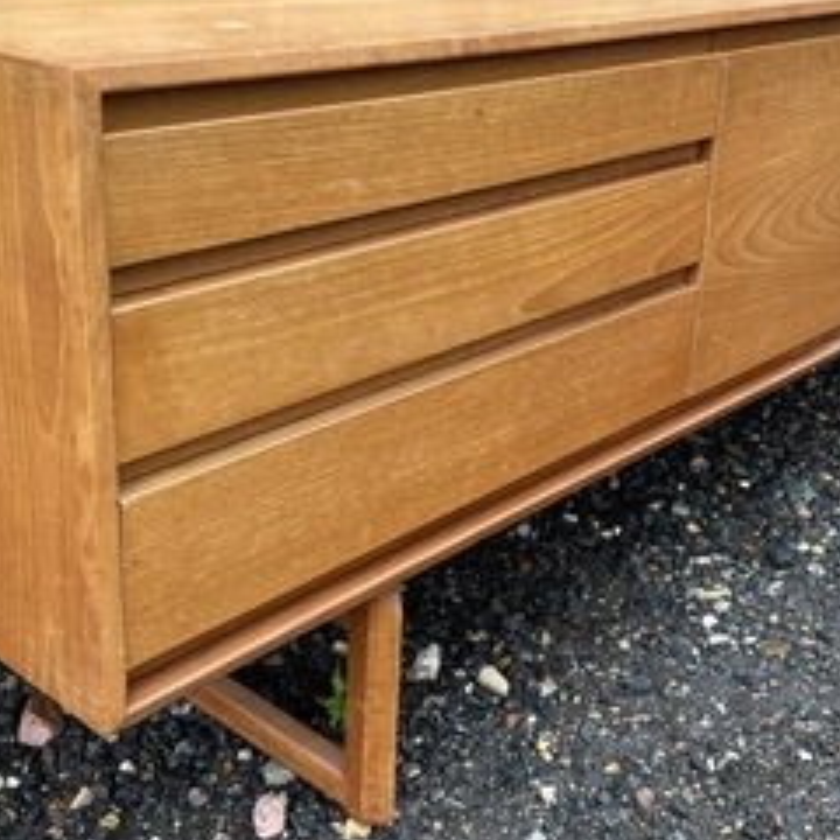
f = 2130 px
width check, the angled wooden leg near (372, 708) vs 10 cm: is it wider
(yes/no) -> No
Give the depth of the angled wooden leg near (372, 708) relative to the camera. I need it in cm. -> Approx. 188.0 cm
